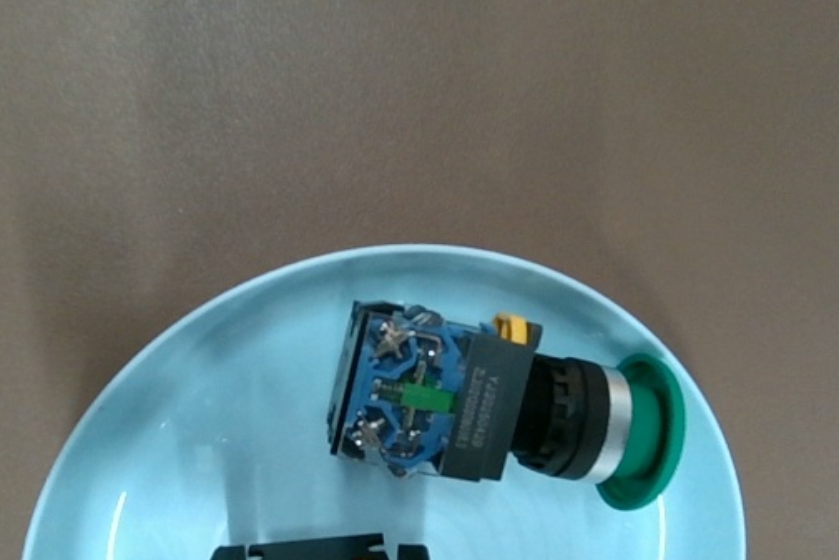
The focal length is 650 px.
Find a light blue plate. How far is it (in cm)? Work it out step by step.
Pixel: (200, 451)
Opposite edges: (70, 438), (738, 492)
Span in pixels = sqrt((738 - 70)^2 + (492 - 438)^2) = 670 px
Physical span: about 16.5 cm
Depth = focal length * physical span / span in pixels = 650 * 16.5 / 670 = 16.0 cm
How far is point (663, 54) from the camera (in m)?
0.163
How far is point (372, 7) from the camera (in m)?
0.152
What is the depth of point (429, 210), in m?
0.162
